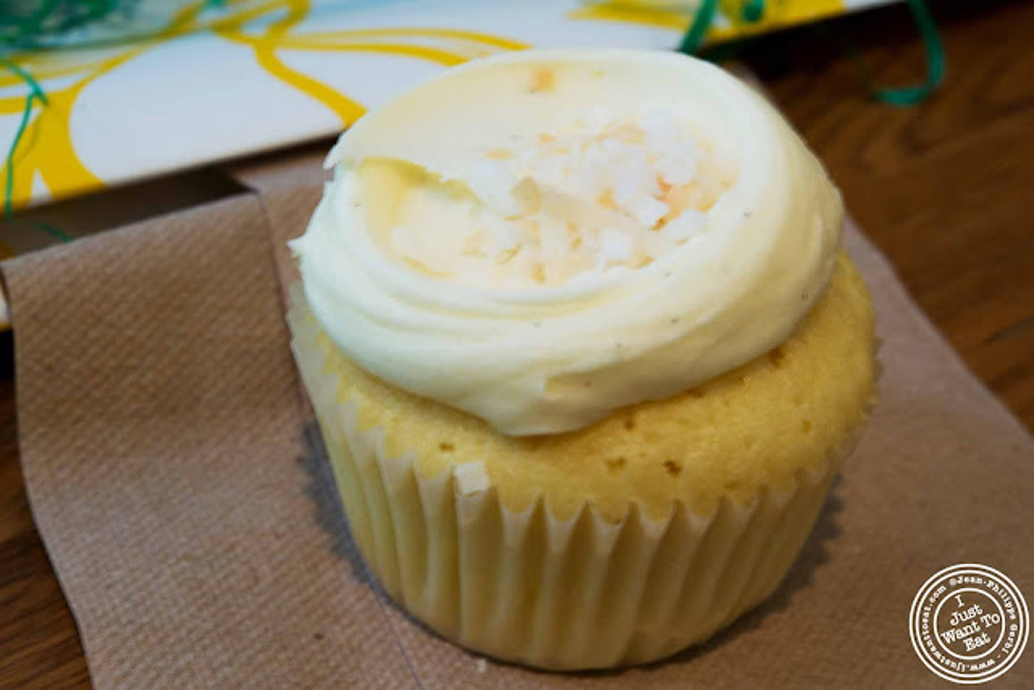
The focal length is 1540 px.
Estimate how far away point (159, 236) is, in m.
0.225
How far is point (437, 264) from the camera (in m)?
0.184
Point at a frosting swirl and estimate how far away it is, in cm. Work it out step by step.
Location: (611, 254)
Edge pixels: (301, 264), (839, 206)
Size in the image = √((839 - 301)² + (264 - 206)²) = 541 px
True size ≈ 6.4 cm
Depth = focal length · true size / size in the image = 1540 · 6.4 / 541 = 18.2 cm
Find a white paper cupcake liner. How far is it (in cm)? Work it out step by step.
Location: (550, 556)
Edge pixels: (341, 498), (758, 600)
Size in the image = √((758 - 341)² + (600 - 498)²) = 429 px
True size ≈ 5.3 cm
Depth = focal length · true size / size in the image = 1540 · 5.3 / 429 = 19.0 cm
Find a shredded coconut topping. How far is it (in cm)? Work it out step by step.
Location: (564, 206)
Edge pixels: (393, 241), (716, 167)
Size in the image = √((716 - 393)² + (241 - 167)²) = 331 px
True size ≈ 4.0 cm
Depth = focal length · true size / size in the image = 1540 · 4.0 / 331 = 18.6 cm
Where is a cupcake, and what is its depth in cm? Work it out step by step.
Location: (580, 351)
Edge pixels: (561, 50), (605, 666)
Size in the image = √((605 - 561)² + (666 - 50)²) = 618 px
True size ≈ 7.4 cm
Depth = focal length · true size / size in the image = 1540 · 7.4 / 618 = 18.4 cm
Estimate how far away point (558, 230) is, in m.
0.181
